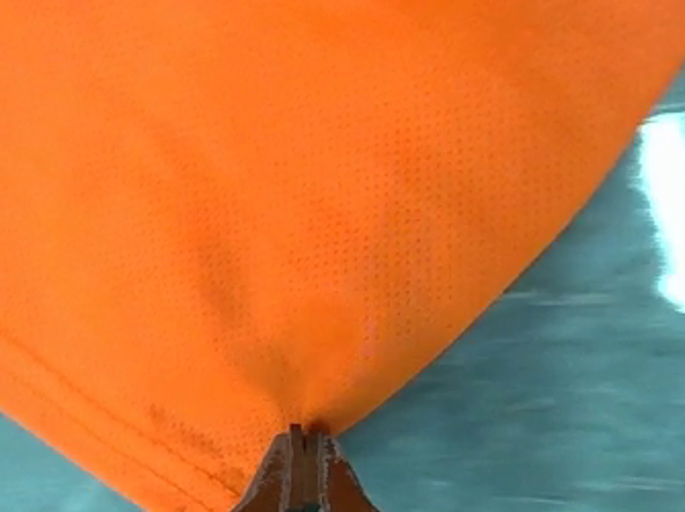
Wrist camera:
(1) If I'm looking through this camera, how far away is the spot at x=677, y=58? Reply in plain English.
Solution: Around 12.9 cm.
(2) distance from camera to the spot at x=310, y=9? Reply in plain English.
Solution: The spot at x=310, y=9 sits about 14.0 cm away.
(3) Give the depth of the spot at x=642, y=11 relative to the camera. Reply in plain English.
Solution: 12.9 cm or so.
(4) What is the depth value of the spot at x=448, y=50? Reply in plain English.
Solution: Its depth is about 13.5 cm.
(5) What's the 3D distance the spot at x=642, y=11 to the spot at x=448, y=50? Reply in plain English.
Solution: Approximately 3.0 cm.
